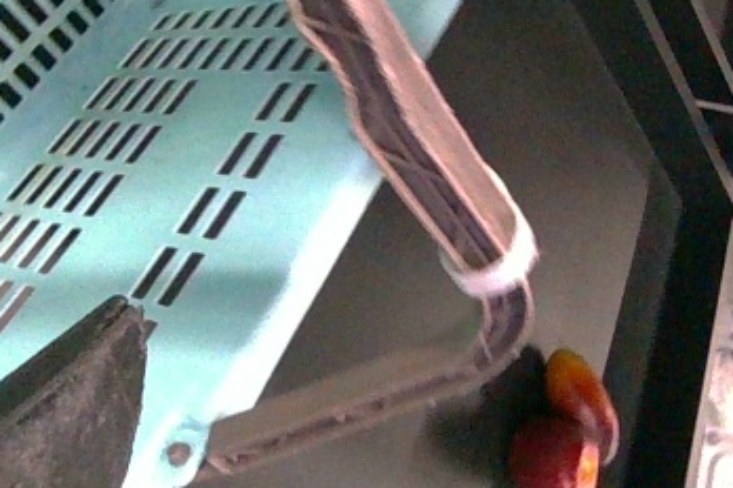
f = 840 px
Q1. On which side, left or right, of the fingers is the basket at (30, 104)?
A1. I'm going with left.

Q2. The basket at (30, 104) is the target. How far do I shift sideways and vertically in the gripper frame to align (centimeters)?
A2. It's 19.6 cm left and 12.2 cm down.

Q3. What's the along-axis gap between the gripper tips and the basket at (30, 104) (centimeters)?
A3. Looks like 29.7 cm.

